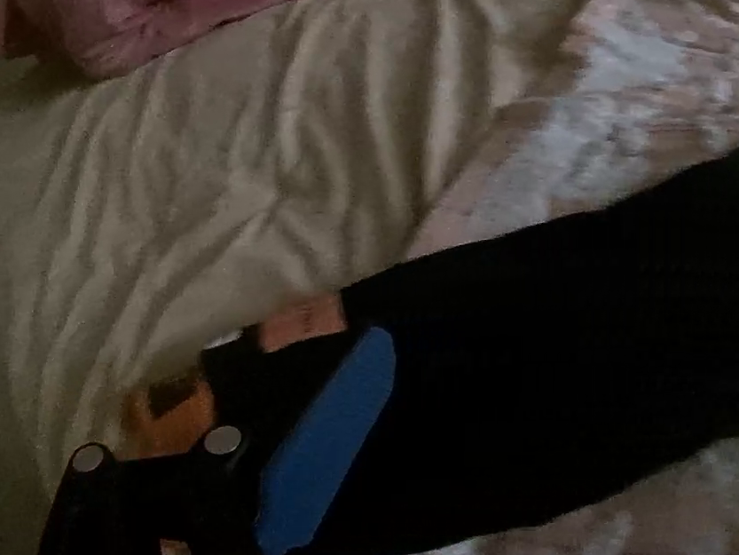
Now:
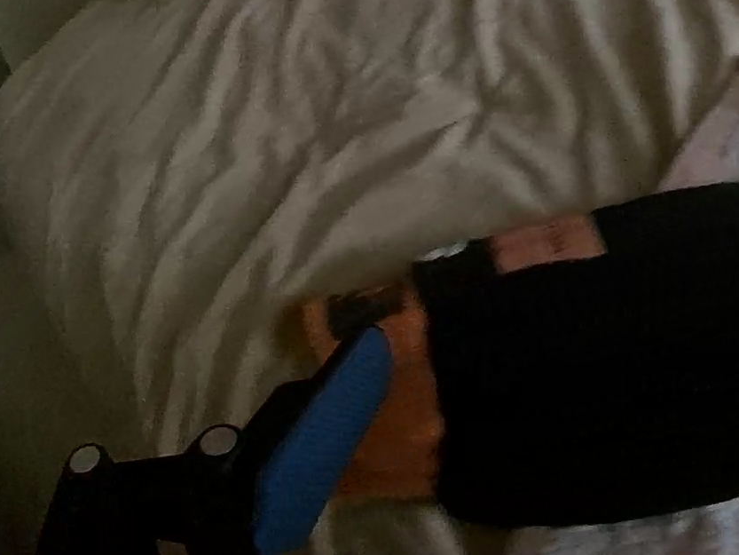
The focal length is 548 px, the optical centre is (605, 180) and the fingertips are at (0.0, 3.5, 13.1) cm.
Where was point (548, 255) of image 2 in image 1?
[301, 334]
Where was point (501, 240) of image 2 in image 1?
[267, 323]
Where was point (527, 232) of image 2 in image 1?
[288, 314]
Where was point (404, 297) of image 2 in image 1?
[196, 381]
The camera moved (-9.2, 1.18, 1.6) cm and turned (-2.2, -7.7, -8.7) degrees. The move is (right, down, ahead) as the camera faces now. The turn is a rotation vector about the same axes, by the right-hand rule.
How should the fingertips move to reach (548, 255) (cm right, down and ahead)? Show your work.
Same point in image 1: (301, 334)
Lens distortion: too large to triangulate
Depth by eye: about 21.3 cm
Right of the camera = (x - centre x) * depth / focal length = (548 - 605) * 21.3 / 548 = -2.2 cm
Down from the camera = (y - centre y) * depth / focal length = (255 - 180) * 21.3 / 548 = 2.9 cm
From the fingertips = (right, down, depth) - fingertips = (-2.2, 2.9, 21.3) - (0.0, 3.5, 13.1) = (-2.2, -0.6, 8.2) cm
Between the fingers? no
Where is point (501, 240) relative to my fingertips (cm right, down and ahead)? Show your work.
Same point in image 1: (267, 323)
Lens distortion: too large to triangulate
Depth by eye: about 21.8 cm
Right of the camera = (x - centre x) * depth / focal length = (501 - 605) * 21.8 / 548 = -4.1 cm
Down from the camera = (y - centre y) * depth / focal length = (240 - 180) * 21.8 / 548 = 2.4 cm
From the fingertips = (right, down, depth) - fingertips = (-4.1, 2.4, 21.8) - (0.0, 3.5, 13.1) = (-4.1, -1.1, 8.7) cm
Between the fingers? no
